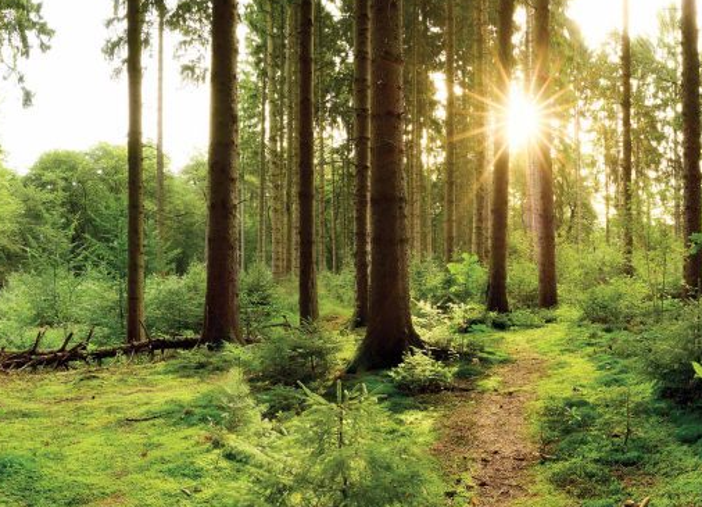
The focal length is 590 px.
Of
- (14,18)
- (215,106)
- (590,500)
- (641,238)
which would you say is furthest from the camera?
(14,18)

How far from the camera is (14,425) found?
19.2 feet

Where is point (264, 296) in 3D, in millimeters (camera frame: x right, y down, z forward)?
(-2210, 1100, 14775)

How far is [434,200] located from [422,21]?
23.8m

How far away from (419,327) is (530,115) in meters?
7.86

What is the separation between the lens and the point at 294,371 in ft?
24.9

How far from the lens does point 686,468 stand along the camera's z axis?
4345 millimetres

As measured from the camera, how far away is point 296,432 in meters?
3.65

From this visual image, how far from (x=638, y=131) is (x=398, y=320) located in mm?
24125

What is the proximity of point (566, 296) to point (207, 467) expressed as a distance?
11.5 meters

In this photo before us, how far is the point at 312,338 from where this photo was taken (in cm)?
774

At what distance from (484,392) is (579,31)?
53.9ft

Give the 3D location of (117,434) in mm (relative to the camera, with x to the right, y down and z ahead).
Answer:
(-2361, 1822, 5742)

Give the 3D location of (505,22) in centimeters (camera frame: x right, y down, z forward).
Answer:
(326, -488, 1297)

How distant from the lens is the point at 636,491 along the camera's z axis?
169 inches

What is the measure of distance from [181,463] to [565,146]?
54.5 ft

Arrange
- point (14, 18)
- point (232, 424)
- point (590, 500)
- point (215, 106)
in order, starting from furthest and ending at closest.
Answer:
point (14, 18) > point (215, 106) > point (232, 424) > point (590, 500)

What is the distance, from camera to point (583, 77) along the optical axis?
83.4ft

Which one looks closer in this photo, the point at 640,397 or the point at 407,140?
the point at 640,397

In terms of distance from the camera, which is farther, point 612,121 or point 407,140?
point 612,121

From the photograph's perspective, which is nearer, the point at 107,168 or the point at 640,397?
the point at 640,397

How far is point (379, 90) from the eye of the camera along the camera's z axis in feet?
25.9

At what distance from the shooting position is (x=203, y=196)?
186 ft
